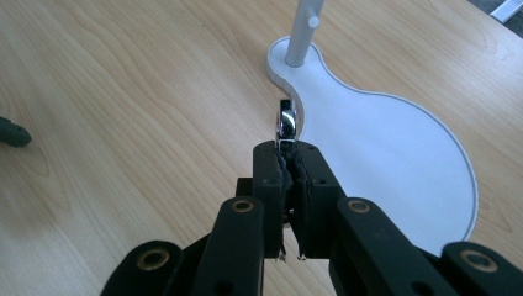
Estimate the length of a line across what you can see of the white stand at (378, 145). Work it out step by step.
Real size ≈ 24.0 cm
Edge pixels: (266, 63), (475, 217)
Apparent size = √((475 - 266)² + (217 - 63)²) = 260 px
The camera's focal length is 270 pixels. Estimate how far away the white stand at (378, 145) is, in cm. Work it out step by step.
Distance from the camera = focal length · real size / apparent size = 270 · 24.0 / 260 = 24.9 cm
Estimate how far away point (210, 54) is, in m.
0.295
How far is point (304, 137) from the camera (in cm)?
25.2
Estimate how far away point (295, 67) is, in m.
0.279
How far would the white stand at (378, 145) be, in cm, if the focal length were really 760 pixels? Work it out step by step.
Distance from the camera = focal length · real size / apparent size = 760 · 24.0 / 260 = 70.2 cm
